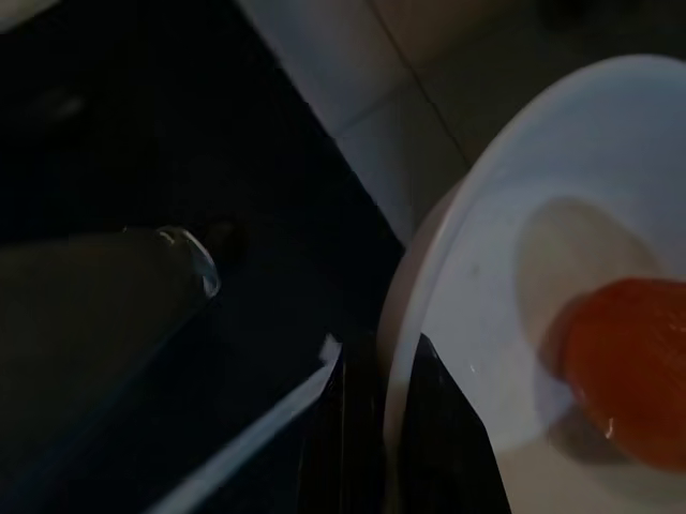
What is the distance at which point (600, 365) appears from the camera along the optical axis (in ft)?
0.41

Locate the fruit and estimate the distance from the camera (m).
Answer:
(627, 364), 0.121 m

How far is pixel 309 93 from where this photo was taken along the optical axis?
25.48 inches

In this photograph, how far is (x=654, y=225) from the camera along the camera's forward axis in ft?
0.47

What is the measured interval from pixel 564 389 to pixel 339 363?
3.99 inches

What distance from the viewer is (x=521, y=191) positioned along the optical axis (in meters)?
0.13

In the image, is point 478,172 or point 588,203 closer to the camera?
point 478,172

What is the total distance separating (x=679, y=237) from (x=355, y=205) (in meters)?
0.55

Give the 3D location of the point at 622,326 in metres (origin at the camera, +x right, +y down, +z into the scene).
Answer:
(0.080, 0.021, 0.122)

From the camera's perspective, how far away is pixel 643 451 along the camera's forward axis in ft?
0.38

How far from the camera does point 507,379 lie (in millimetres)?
138

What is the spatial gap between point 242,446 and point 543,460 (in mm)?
602

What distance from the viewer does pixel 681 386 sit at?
112 millimetres

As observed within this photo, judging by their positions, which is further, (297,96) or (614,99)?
(297,96)

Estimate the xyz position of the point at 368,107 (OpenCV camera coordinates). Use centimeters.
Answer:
(4.0, -23.1, 68.0)

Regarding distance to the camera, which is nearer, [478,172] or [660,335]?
[478,172]

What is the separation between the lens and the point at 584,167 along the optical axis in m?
0.13

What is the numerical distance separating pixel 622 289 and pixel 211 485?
2.242ft
